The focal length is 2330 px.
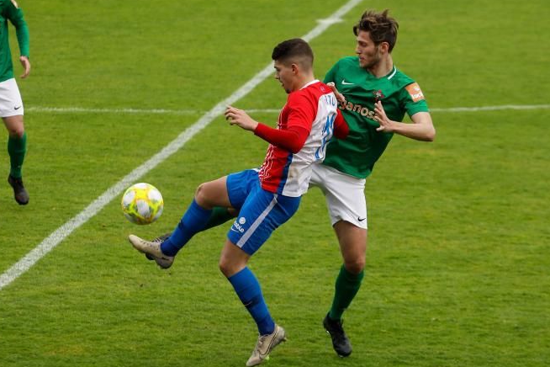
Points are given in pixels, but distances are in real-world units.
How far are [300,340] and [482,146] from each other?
9.81m

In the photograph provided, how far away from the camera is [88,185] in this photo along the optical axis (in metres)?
22.2

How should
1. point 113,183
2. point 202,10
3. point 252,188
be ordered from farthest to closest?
1. point 202,10
2. point 113,183
3. point 252,188

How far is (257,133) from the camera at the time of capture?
44.5 feet

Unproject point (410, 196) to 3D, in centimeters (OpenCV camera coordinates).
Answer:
(130, 12, 2221)

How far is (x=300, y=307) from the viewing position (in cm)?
1690

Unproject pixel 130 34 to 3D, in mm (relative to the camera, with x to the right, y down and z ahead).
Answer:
(-2140, -2215, 34584)

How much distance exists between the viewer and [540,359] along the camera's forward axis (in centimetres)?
1519

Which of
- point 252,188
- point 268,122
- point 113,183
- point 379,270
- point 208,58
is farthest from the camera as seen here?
point 208,58

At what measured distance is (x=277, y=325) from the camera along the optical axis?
14935 mm

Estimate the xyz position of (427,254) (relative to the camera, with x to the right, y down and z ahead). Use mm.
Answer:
(1258, 586, 19166)

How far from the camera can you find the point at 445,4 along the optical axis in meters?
39.7

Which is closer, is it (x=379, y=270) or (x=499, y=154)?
(x=379, y=270)

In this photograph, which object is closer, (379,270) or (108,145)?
(379,270)

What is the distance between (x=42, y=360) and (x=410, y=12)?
24.4 metres

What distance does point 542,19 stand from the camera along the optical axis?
3738 cm

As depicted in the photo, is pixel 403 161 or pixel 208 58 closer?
pixel 403 161

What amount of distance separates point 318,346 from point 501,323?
1516 mm

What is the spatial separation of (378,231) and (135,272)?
291cm

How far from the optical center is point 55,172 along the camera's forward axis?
22.9 meters

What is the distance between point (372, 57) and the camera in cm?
1489

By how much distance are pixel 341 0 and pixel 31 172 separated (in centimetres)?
1720

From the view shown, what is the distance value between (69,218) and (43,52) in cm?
1234
